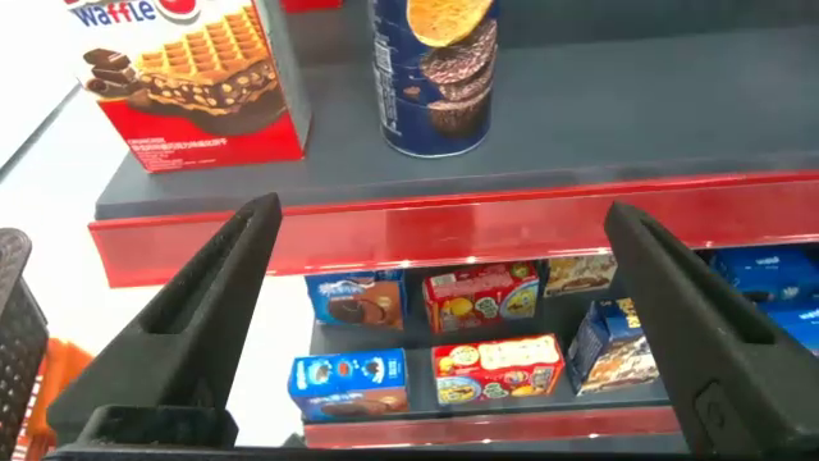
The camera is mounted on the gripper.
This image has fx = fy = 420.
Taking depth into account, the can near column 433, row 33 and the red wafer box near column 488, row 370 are 0.380 metres apart.
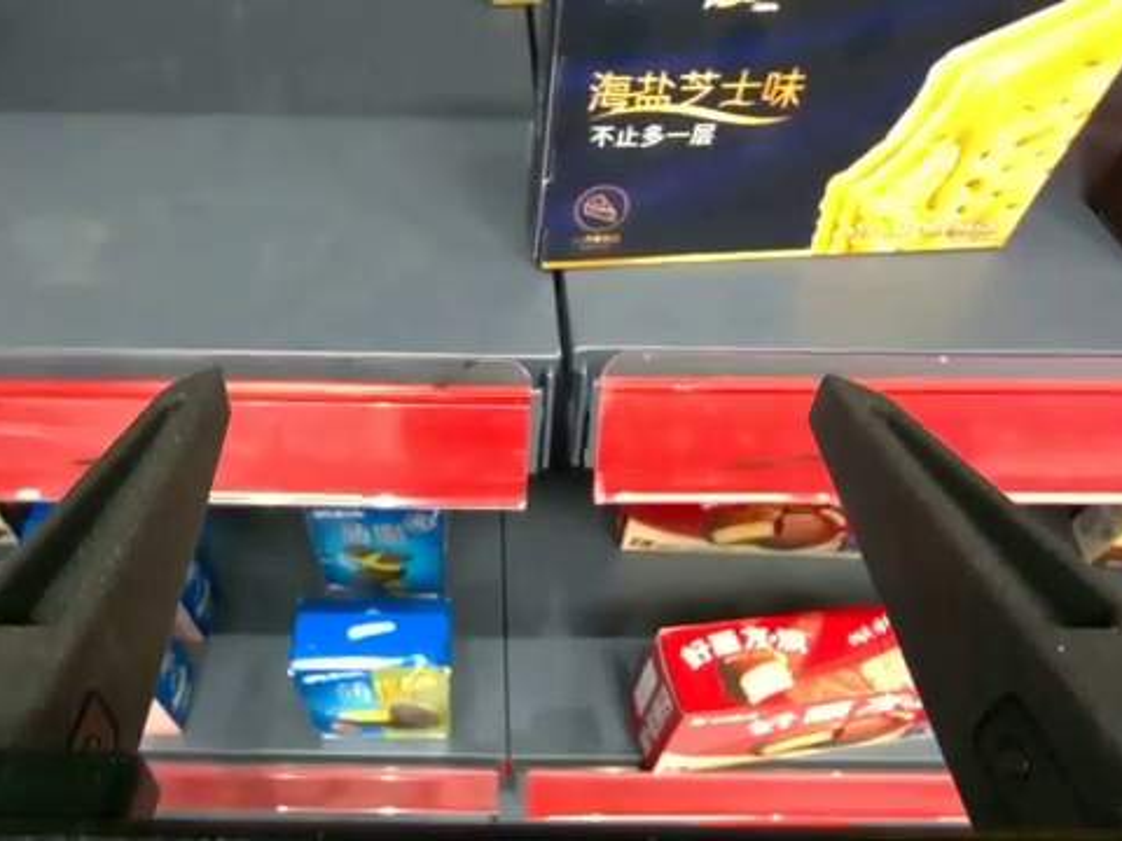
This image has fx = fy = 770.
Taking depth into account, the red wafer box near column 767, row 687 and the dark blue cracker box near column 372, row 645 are 0.239 metres apart.
